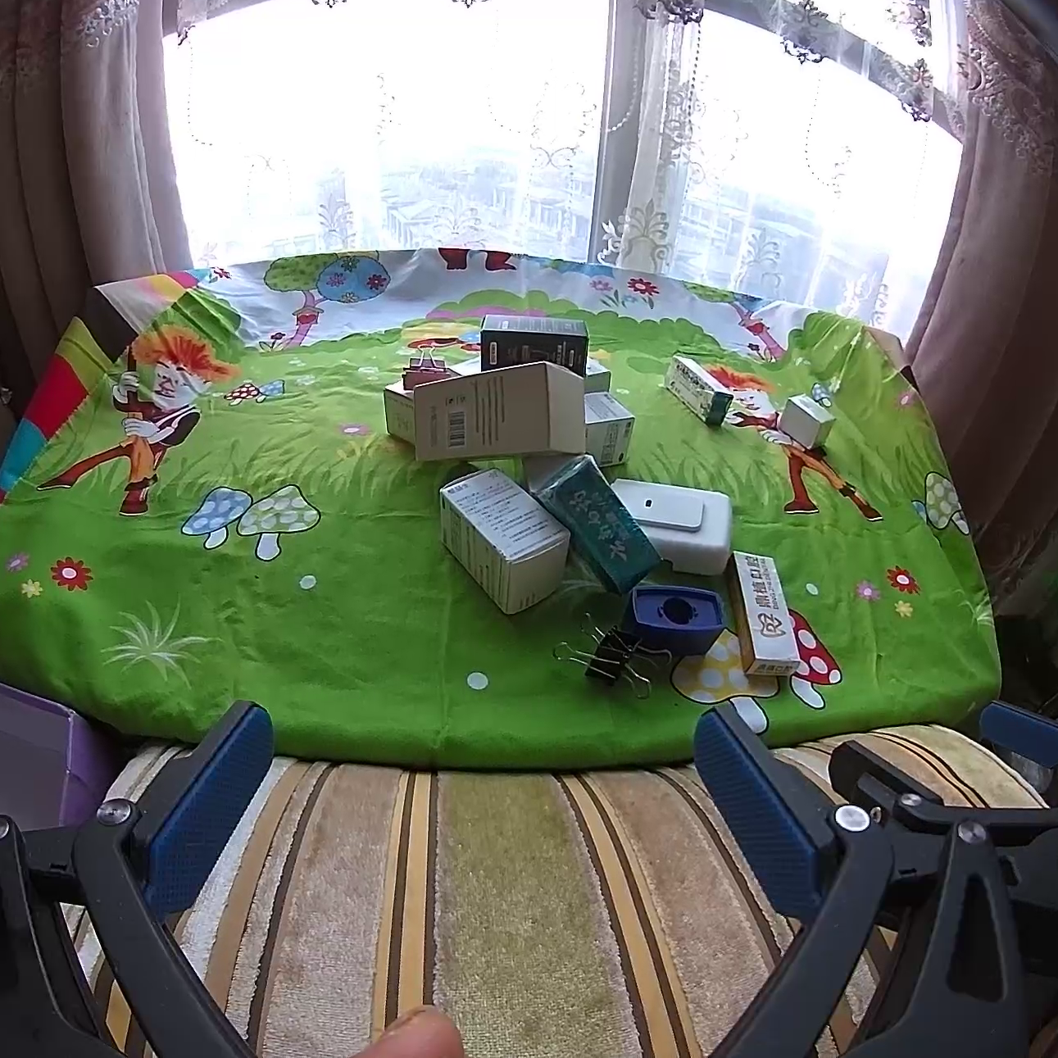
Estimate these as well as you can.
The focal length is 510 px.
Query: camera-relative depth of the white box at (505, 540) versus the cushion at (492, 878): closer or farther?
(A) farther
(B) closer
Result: A
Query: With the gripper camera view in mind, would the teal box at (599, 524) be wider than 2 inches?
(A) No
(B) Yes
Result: A
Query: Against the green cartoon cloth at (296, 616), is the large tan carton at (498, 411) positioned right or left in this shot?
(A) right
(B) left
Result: A
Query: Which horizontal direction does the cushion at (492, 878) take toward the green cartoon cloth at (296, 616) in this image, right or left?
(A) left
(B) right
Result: A
